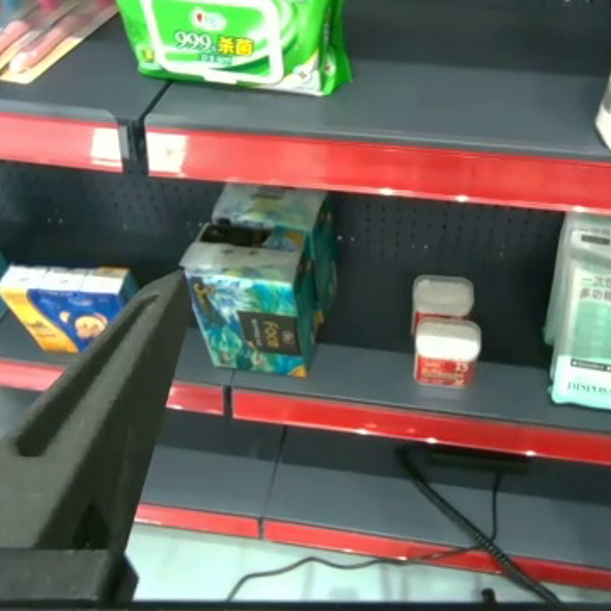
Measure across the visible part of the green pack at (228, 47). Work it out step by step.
True span ~ 18.0 cm
Opposite edges: (133, 47), (343, 47)
Span in the image = 343 - 133 = 210 px
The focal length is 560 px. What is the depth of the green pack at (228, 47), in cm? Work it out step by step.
Depth = focal length * true span / span in the image = 560 * 18.0 / 210 = 48.0 cm
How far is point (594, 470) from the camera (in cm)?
105.3
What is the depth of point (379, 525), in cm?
96.4
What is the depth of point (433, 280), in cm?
76.8
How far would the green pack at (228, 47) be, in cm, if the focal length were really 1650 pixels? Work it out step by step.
Depth = focal length * true span / span in the image = 1650 * 18.0 / 210 = 141.4 cm
